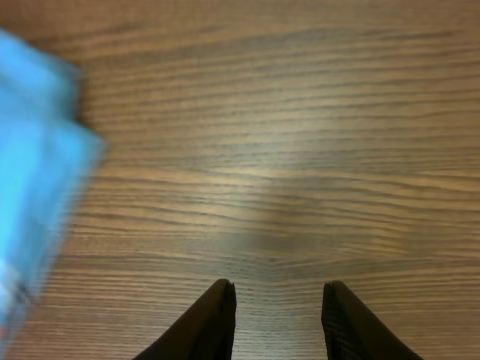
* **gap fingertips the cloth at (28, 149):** 25.4 centimetres
